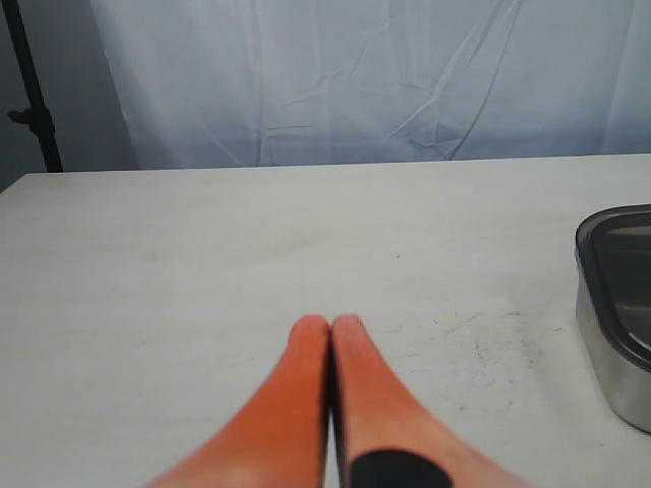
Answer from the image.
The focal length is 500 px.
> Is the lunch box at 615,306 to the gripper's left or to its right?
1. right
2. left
1.
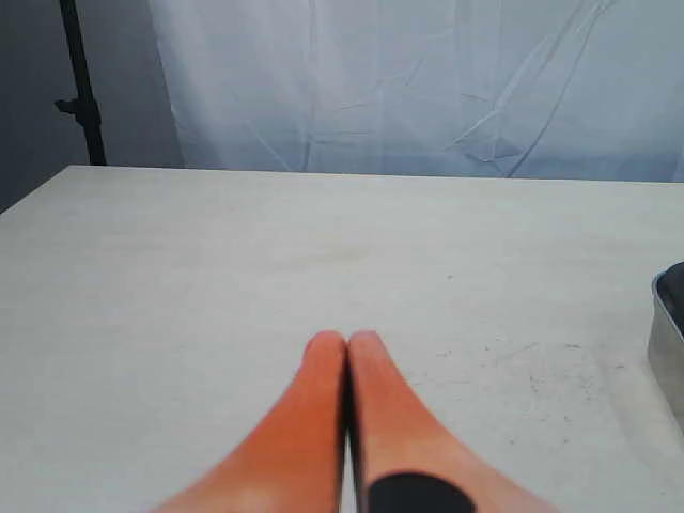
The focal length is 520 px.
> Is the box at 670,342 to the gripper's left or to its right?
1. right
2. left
1.
